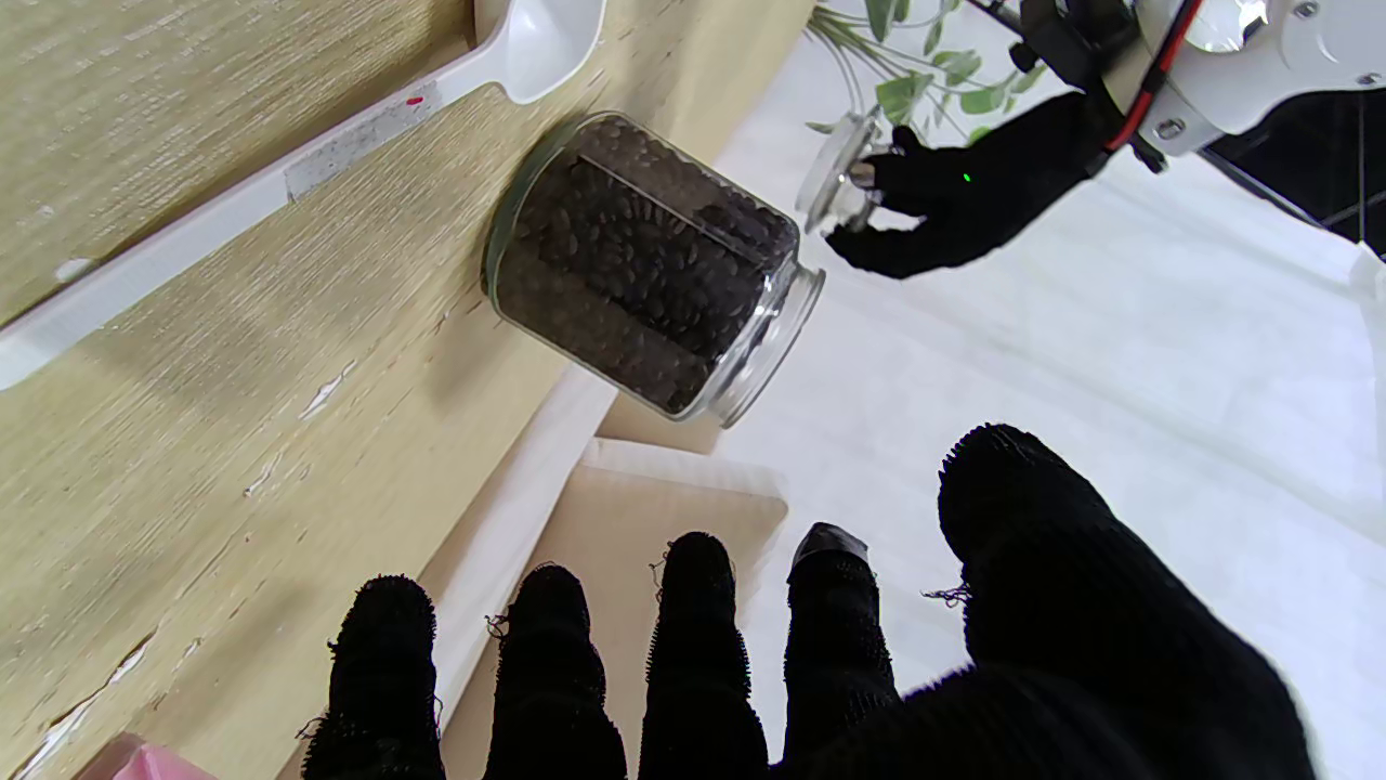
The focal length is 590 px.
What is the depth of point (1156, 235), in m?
0.916
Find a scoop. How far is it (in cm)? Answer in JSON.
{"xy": [327, 161], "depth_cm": 13.6}
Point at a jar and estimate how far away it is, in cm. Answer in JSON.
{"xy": [652, 267], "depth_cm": 25.2}
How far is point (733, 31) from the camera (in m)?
0.472
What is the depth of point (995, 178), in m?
0.343
